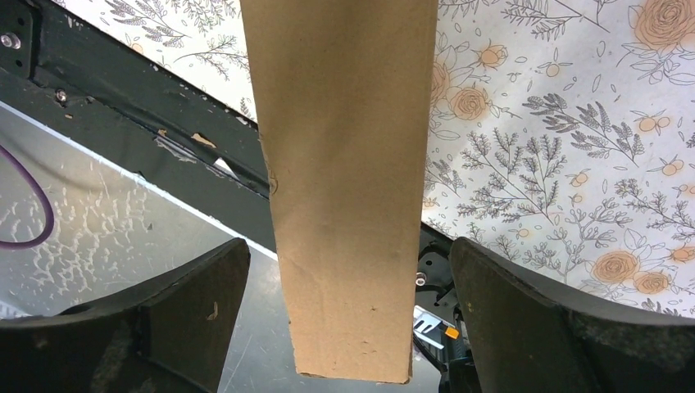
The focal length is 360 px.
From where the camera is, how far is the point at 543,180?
0.311m

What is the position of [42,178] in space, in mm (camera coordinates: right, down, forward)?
(-350, -25, 398)

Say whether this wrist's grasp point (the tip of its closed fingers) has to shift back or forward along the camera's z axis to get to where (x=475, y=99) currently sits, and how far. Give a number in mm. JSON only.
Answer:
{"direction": "forward", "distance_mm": 139}

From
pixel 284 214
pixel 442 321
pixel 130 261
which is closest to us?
pixel 284 214

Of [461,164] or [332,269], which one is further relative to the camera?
[461,164]

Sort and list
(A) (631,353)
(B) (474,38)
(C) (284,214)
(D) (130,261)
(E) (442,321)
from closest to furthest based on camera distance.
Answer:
(A) (631,353), (C) (284,214), (B) (474,38), (E) (442,321), (D) (130,261)

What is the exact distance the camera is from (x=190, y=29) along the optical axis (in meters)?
0.296

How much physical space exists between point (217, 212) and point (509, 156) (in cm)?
29.3

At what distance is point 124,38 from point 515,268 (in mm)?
359

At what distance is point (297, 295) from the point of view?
0.163m

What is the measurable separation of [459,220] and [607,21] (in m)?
0.191

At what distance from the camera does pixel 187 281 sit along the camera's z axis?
0.094 metres

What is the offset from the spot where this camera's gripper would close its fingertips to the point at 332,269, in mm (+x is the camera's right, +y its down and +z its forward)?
(-7, 12, 3)

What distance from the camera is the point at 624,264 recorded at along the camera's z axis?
33.8 centimetres

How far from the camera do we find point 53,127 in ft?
1.177

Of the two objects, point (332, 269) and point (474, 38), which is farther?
point (474, 38)

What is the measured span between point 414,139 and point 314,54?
0.043m

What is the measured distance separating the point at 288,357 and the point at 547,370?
0.451 m

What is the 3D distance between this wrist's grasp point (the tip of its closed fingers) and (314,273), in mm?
21

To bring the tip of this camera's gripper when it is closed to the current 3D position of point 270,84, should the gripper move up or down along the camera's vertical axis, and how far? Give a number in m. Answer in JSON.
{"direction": "up", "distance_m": 0.057}

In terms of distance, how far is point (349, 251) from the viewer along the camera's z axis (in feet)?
0.483

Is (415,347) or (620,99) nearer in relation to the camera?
(620,99)

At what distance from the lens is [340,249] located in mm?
147

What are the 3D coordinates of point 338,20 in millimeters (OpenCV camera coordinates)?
(-4, -55, 108)

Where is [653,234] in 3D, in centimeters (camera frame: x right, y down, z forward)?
(27.6, 3.1, 31.9)

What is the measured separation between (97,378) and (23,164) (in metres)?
0.465

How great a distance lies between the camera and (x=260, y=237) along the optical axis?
1.264ft
